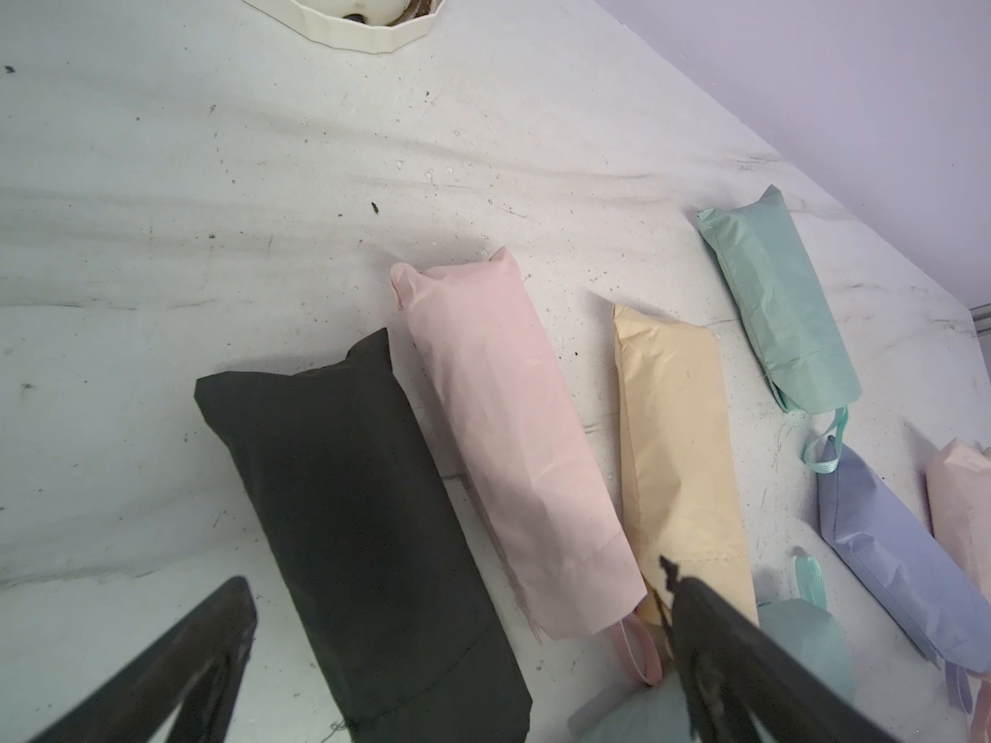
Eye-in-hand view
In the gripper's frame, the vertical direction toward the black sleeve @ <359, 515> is down.
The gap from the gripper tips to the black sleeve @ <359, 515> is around 0.072 metres.
